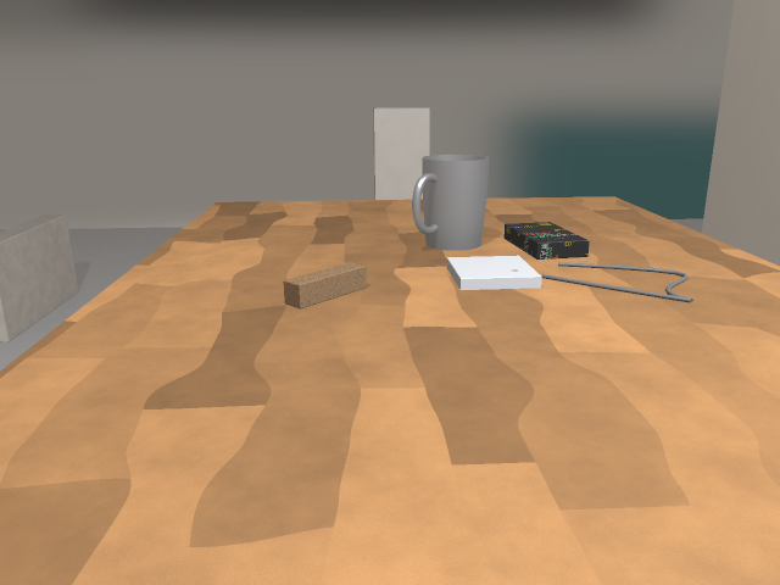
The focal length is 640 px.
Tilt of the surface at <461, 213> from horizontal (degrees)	86
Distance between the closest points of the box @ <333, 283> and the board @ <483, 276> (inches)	3.6
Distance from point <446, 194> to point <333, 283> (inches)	9.0
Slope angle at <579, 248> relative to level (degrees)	89
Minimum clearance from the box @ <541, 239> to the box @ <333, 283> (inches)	8.8
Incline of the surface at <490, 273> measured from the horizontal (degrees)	2
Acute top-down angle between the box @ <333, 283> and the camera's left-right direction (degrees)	48
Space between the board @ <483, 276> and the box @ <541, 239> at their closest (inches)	1.5
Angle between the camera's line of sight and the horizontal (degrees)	18
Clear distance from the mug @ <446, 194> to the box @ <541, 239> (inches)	1.4
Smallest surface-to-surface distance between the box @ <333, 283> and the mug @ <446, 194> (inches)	5.5
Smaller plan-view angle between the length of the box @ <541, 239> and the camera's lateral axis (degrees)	80
